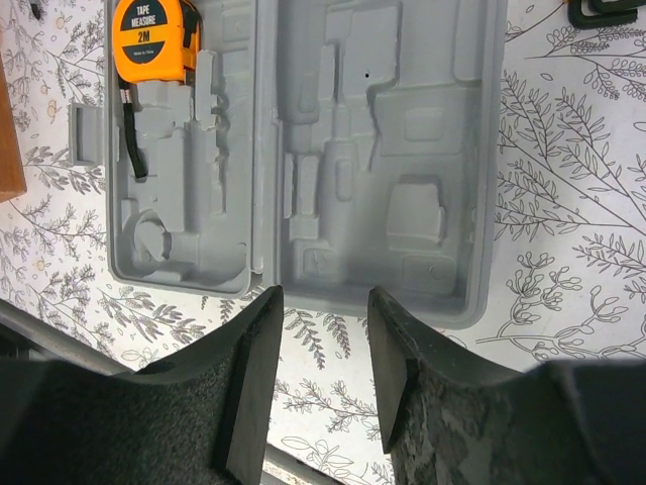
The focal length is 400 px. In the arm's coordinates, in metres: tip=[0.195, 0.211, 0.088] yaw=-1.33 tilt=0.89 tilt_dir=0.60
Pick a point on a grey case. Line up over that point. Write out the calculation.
Grey case: at (321, 164)
Spot straight below the gripper: (380, 273)
Error right in the image: about -0.032 m
Error up in the image: about 0.060 m
Image right, in the arm's axes = (cos(yaw), sin(yaw)) = (cos(-1.33), sin(-1.33)) = (0.238, -0.971)
Image up, in the arm's axes = (-sin(yaw), cos(yaw)) = (0.971, 0.238)
Move = error right * image right + error up * image up = -0.032 * (0.238, -0.971) + 0.060 * (0.971, 0.238) = (0.051, 0.045) m
Goal = tip + move = (0.195, 0.211) + (0.051, 0.045) = (0.246, 0.256) m
Length of the move = sqrt(0.051^2 + 0.045^2) = 0.068 m
Lined up to begin with (within 0.02 m)? 0.068 >= 0.02, so no
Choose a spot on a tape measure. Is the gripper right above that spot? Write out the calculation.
Tape measure: at (155, 32)
Spot straight below the gripper: (380, 273)
Error right in the image: about -0.136 m
Error up in the image: about 0.146 m
Image right, in the arm's axes = (cos(yaw), sin(yaw)) = (cos(-1.33), sin(-1.33)) = (0.238, -0.971)
Image up, in the arm's axes = (-sin(yaw), cos(yaw)) = (0.971, 0.238)
Move = error right * image right + error up * image up = -0.136 * (0.238, -0.971) + 0.146 * (0.971, 0.238) = (0.109, 0.167) m
Goal = tip + move = (0.195, 0.211) + (0.109, 0.167) = (0.304, 0.378) m
Length of the move = sqrt(0.109^2 + 0.167^2) = 0.199 m
Lined up (within 0.02 m)? 0.199 >= 0.02, so no
